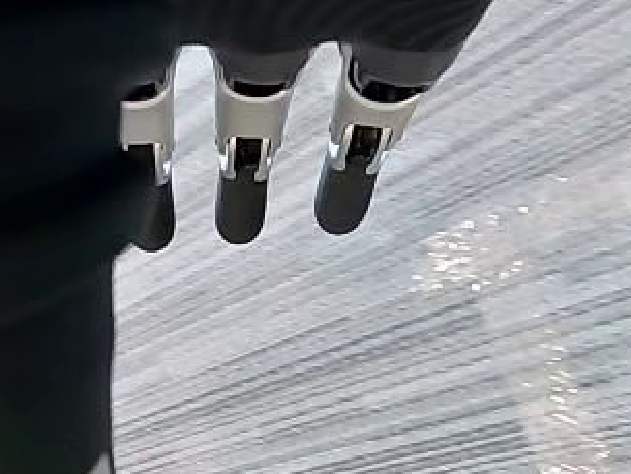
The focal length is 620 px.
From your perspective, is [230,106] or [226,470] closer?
[230,106]

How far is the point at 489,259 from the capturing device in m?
0.59

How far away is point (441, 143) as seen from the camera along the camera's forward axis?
61.4 cm

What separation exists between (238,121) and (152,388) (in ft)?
2.33

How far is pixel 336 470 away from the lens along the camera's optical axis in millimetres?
650

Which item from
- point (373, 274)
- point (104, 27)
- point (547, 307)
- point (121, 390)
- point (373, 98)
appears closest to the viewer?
point (104, 27)

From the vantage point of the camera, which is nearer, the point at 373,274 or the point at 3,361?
the point at 3,361

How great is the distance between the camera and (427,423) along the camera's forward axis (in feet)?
1.98

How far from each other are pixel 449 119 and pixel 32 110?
0.59 meters

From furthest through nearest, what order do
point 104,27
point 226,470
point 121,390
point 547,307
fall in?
1. point 121,390
2. point 226,470
3. point 547,307
4. point 104,27

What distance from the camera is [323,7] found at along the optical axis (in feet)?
0.25

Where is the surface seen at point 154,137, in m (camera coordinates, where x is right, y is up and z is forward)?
(-0.034, 0.021, 0.131)

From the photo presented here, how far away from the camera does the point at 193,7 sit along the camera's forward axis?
0.07m

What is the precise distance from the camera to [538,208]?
0.57 meters

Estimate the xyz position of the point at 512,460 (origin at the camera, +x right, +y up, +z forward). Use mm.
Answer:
(172, -199, 566)

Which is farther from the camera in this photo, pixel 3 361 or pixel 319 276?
pixel 319 276

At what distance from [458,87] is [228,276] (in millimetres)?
323

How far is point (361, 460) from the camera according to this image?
63.7 cm

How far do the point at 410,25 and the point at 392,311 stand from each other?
0.56 meters

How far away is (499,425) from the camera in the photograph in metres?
0.57

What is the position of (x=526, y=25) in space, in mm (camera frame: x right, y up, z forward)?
(177, 178, 586)

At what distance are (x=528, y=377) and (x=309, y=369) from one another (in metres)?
0.22

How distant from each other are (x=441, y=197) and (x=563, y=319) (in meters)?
0.15
